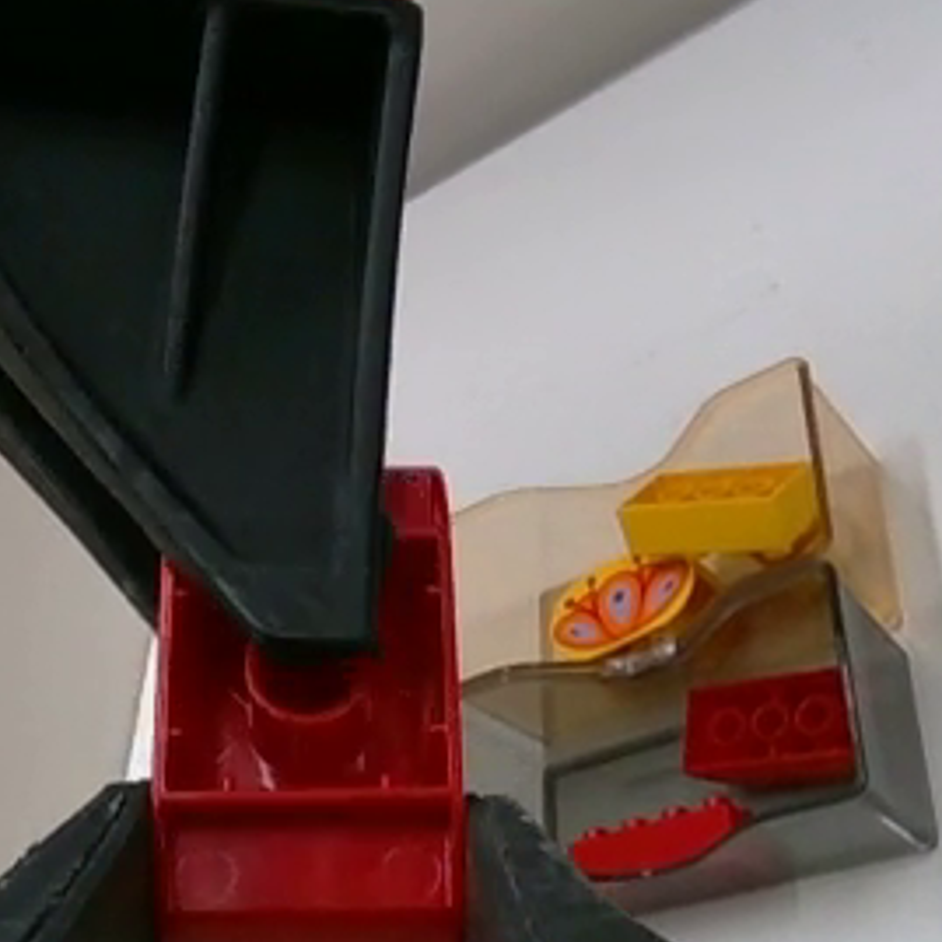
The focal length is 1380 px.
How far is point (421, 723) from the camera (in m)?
0.154
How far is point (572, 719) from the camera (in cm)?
52.9
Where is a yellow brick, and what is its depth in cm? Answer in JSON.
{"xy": [744, 509], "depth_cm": 45.8}
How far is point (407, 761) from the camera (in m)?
0.151
